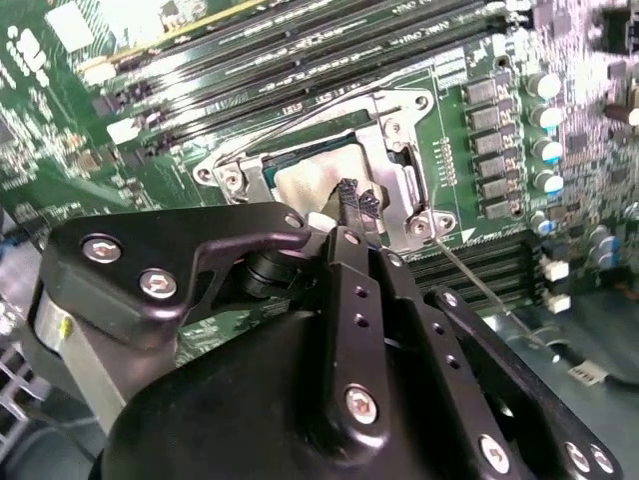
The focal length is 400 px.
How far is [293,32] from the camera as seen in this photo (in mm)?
140

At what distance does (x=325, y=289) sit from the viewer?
9.4 centimetres

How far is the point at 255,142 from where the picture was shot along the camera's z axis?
161 mm

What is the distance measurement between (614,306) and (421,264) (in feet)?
0.311

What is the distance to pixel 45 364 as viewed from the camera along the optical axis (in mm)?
78

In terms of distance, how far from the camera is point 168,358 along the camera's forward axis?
0.233 feet

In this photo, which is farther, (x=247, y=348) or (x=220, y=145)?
(x=220, y=145)

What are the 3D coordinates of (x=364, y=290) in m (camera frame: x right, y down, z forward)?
(0.011, 0.012, 0.094)

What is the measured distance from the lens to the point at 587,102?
0.154 m

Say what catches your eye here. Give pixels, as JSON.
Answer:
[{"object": "thin wire lever", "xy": [479, 285]}]

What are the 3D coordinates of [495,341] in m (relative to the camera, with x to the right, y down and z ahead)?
(0.049, 0.028, 0.108)

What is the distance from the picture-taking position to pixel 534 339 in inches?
7.46

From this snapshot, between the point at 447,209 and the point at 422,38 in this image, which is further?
the point at 447,209

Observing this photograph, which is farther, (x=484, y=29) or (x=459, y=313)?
(x=484, y=29)

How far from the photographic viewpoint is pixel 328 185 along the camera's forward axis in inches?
6.42

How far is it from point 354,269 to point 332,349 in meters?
0.033

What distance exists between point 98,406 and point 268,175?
11.4 centimetres

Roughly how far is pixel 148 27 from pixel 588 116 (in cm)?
17.2
